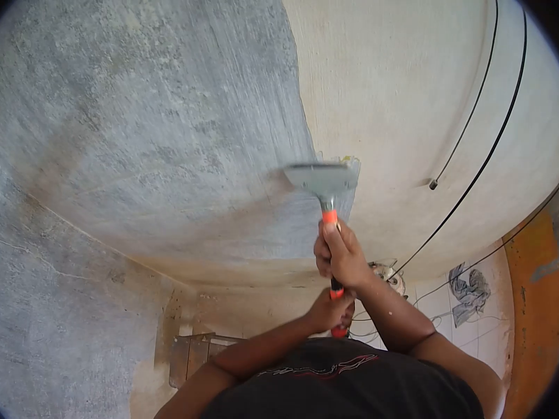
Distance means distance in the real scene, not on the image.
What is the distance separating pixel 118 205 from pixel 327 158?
1.520ft

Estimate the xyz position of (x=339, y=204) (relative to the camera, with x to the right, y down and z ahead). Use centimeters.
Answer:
(11.5, -1.0, 40.6)

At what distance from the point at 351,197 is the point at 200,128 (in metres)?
0.281

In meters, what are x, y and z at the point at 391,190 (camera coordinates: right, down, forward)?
(0.205, -0.036, 0.352)

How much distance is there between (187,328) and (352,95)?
156.6 centimetres

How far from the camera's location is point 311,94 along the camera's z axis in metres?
0.205

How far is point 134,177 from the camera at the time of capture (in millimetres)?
317

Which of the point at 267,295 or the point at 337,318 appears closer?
the point at 337,318

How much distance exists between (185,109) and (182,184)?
16.1 centimetres

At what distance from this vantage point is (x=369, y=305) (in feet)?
1.008

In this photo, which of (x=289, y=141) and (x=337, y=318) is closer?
(x=289, y=141)

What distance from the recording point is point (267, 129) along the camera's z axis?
0.249 metres

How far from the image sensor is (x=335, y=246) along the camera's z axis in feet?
0.970

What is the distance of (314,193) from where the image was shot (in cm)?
30.1

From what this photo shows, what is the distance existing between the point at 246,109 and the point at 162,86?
0.330ft

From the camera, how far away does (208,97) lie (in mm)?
203

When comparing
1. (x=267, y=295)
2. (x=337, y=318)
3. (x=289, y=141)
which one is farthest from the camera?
(x=267, y=295)

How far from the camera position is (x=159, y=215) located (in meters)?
0.449

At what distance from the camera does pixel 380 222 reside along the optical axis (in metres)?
0.477

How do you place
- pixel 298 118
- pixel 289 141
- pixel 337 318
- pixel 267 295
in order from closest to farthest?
pixel 298 118 → pixel 289 141 → pixel 337 318 → pixel 267 295

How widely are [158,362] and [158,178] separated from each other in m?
1.151

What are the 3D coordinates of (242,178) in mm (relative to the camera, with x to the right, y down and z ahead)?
(-58, -50, 336)

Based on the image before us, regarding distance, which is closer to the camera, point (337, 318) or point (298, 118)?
point (298, 118)
